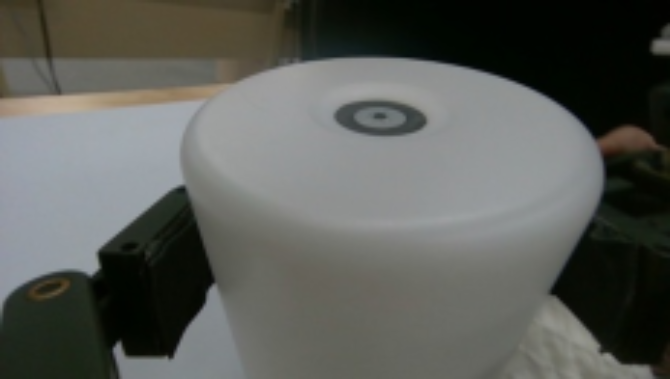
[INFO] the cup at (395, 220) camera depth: 1.8 in
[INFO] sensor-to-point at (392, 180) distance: 2.0 in
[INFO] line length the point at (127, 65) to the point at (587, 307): 66.9 in
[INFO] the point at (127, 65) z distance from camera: 55.3 in
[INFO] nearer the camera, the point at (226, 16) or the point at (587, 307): The point at (587, 307)
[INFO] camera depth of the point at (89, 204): 9.3 in
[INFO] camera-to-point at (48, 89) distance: 50.5 in
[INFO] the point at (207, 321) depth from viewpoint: 7.3 in
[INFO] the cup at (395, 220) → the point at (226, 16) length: 70.6 in
